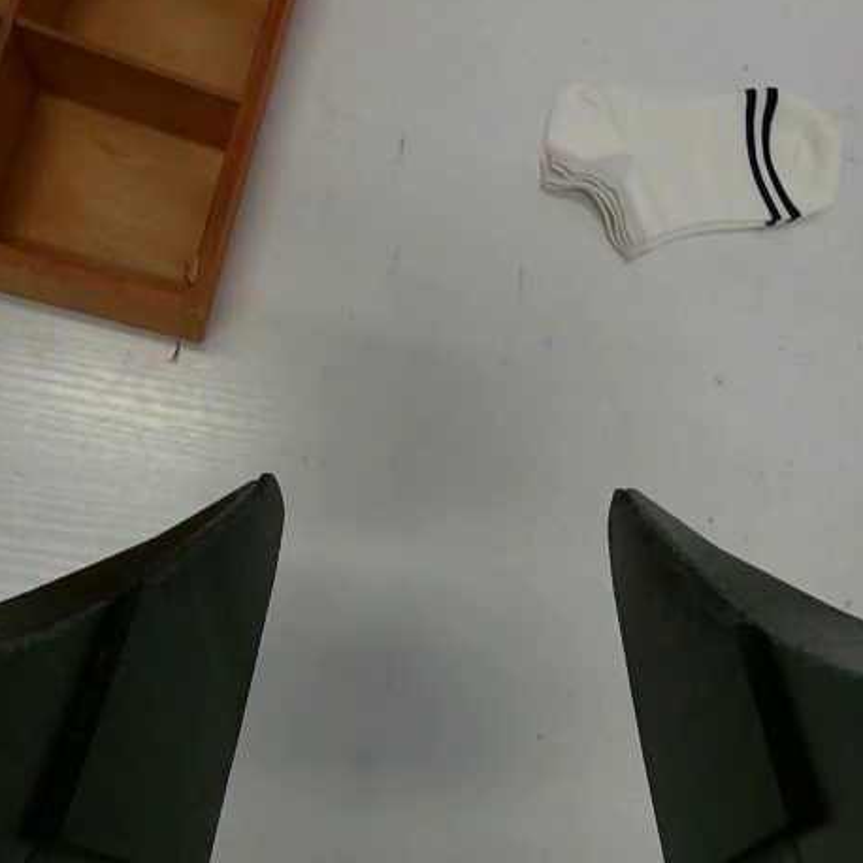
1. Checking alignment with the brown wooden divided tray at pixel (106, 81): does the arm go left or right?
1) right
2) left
2
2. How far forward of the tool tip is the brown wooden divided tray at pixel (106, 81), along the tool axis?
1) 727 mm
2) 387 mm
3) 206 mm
3
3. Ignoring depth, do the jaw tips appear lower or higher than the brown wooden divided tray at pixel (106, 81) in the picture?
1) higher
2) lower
2
